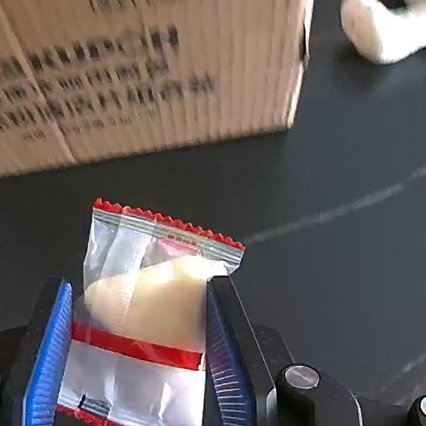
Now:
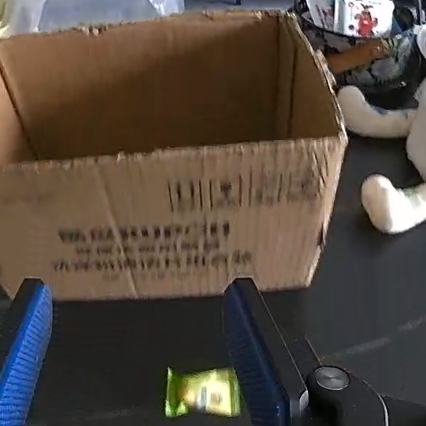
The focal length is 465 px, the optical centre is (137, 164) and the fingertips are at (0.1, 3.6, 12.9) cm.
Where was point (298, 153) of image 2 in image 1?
out of view
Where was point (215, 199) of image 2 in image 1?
out of view
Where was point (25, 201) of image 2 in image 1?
out of view
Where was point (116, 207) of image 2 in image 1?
[16, 20]
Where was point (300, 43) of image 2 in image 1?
out of view
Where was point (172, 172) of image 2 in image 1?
out of view
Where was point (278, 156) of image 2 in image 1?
out of view
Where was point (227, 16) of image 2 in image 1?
out of view
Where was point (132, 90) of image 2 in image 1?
out of view
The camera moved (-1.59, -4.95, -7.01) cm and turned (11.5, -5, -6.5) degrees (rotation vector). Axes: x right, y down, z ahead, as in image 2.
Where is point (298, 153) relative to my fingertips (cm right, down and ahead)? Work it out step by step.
Match in image 1: out of view, so can't triangulate
Estimated depth: about 22.0 cm
Right of the camera: about 8.0 cm
Down from the camera: about -0.5 cm
From the fingertips = (right, down, depth) - fingertips = (8.0, -0.5, 22.0) - (0.1, 3.6, 12.9) = (7.9, -4.1, 9.1) cm
Is that point where the fingertips would close? no
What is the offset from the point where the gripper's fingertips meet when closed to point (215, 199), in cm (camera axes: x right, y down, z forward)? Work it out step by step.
Match in image 1: out of view, so can't triangulate
Estimated depth: about 24.8 cm
Right of the camera = (x - centre x) * depth / focal length = (215 - 137) * 24.8 / 465 = 4.2 cm
Down from the camera = (y - centre y) * depth / focal length = (199 - 164) * 24.8 / 465 = 1.9 cm
From the fingertips = (right, down, depth) - fingertips = (4.2, 1.9, 24.8) - (0.1, 3.6, 12.9) = (4.1, -1.7, 11.9) cm
Is that point where the fingertips would close? no
